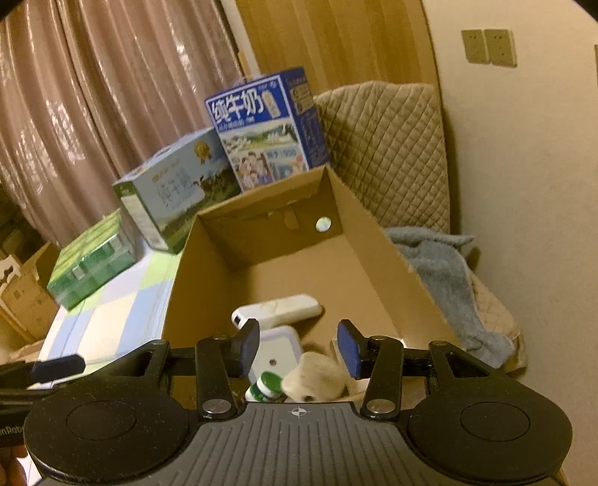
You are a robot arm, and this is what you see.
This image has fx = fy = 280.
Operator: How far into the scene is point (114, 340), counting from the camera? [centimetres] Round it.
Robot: 44
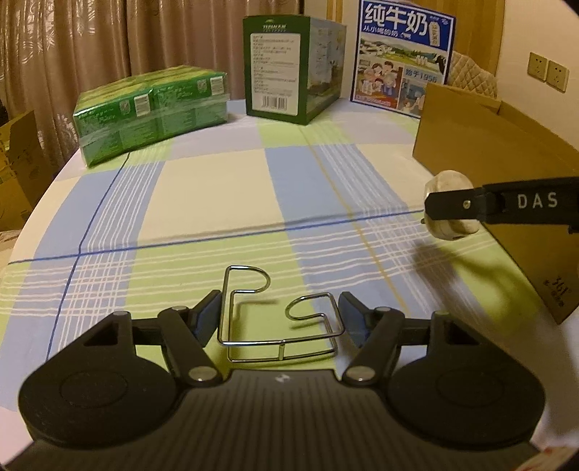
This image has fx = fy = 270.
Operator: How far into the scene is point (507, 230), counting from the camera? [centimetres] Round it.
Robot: 23
